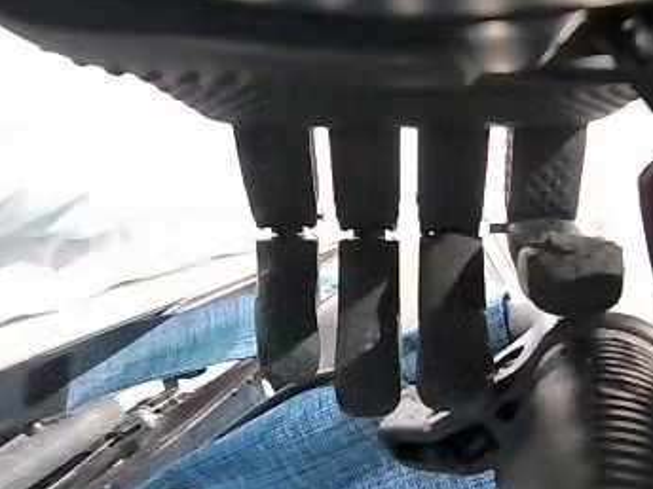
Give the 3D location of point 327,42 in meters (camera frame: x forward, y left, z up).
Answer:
(0.066, -0.001, 0.022)

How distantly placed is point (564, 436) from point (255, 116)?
0.064 m

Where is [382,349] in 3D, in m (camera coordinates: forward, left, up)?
(0.119, -0.012, -0.022)

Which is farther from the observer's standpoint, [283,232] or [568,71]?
[283,232]

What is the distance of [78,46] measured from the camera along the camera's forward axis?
7.1cm

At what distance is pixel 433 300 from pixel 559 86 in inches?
2.07

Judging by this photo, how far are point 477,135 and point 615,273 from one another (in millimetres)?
37

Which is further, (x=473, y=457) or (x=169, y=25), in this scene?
(x=473, y=457)

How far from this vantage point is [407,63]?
0.068 m

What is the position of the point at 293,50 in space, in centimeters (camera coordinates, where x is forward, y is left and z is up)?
(6.8, 0.3, 2.1)

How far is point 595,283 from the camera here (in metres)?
0.100

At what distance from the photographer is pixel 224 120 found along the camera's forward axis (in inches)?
3.62

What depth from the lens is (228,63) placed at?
72mm

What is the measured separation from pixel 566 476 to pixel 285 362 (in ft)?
0.246

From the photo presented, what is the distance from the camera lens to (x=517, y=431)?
84 mm

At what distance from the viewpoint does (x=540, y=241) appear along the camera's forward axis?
0.111 m

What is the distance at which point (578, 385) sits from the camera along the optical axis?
0.082 m

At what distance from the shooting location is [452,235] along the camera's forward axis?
11.7cm

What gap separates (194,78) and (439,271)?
0.196 ft

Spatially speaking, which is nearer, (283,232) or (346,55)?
(346,55)

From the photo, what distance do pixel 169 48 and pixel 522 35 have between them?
0.127 ft
